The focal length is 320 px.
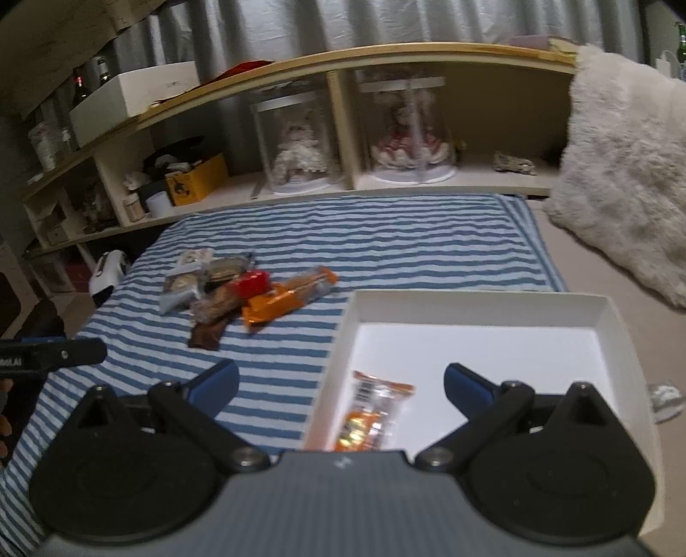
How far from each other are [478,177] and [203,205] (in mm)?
661

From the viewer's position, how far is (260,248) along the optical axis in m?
0.53

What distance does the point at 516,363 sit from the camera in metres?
0.30

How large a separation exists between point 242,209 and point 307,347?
0.42m

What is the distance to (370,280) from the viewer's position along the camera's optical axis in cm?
43.8

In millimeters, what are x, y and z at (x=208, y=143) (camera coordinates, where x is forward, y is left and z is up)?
(888, 436, 477)

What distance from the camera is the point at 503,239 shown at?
44.6 cm

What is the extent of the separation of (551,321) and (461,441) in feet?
1.13

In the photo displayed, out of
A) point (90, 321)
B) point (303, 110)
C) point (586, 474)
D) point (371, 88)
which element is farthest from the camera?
point (303, 110)

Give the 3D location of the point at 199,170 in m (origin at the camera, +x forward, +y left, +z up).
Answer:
(0.756, 0.388, 0.325)

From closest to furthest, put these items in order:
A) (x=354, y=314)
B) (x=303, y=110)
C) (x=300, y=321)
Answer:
(x=354, y=314), (x=300, y=321), (x=303, y=110)

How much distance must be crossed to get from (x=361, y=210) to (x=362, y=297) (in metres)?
0.26

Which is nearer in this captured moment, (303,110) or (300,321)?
(300,321)

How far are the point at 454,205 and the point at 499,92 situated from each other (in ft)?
1.37

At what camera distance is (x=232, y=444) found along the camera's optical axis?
0.06 m

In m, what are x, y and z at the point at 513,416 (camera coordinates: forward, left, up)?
(0.069, -0.044, -0.032)

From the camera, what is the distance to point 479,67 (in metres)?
0.60

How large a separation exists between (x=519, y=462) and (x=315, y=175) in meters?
0.68

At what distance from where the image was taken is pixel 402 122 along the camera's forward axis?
0.61 metres

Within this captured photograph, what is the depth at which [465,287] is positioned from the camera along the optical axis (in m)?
0.40

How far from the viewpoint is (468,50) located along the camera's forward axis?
0.40 m

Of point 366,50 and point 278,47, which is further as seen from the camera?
point 278,47

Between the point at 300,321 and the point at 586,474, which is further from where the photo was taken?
the point at 300,321
